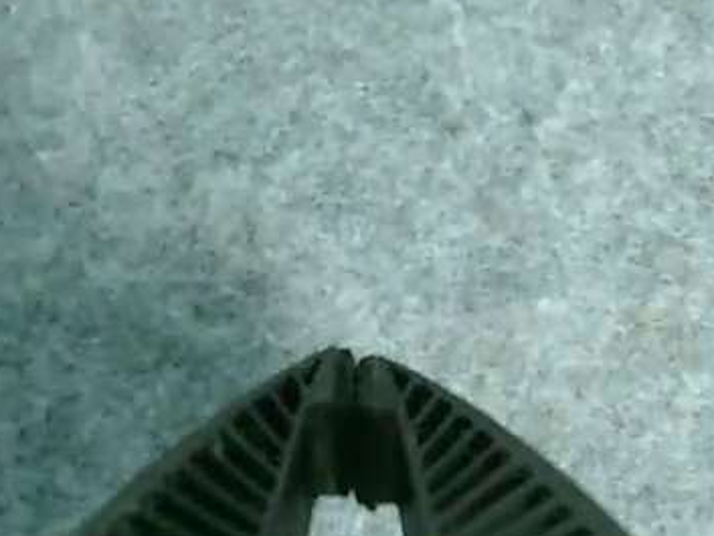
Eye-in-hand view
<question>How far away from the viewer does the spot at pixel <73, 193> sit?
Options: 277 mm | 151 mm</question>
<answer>151 mm</answer>
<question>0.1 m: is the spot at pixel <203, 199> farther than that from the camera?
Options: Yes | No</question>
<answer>Yes</answer>
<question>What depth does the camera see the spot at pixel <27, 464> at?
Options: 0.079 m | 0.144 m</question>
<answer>0.144 m</answer>
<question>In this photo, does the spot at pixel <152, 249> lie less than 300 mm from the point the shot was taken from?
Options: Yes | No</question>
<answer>Yes</answer>
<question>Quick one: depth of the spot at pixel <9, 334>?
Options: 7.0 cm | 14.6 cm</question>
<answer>14.6 cm</answer>
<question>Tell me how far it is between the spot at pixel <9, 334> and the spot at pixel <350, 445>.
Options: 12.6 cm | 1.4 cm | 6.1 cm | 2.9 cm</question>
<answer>6.1 cm</answer>
